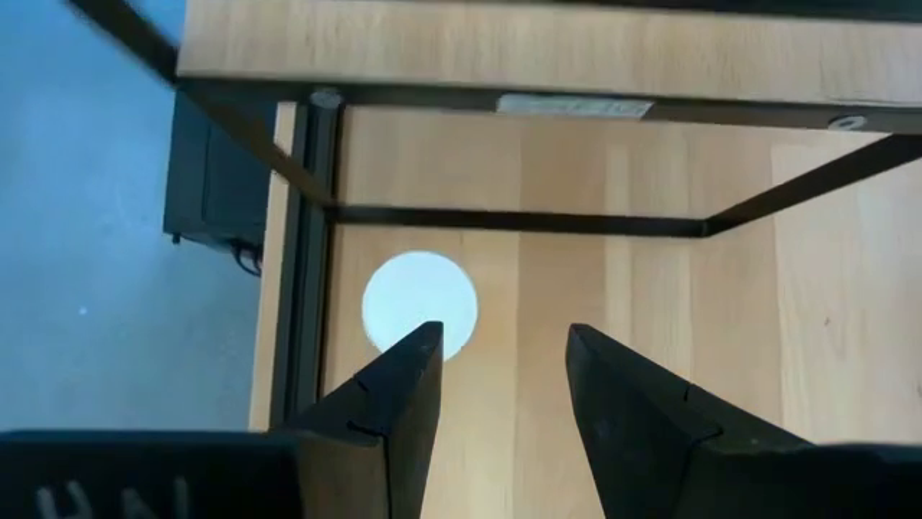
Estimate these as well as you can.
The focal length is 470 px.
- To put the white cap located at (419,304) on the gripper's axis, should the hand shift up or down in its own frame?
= down
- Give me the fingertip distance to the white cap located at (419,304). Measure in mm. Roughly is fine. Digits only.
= 80
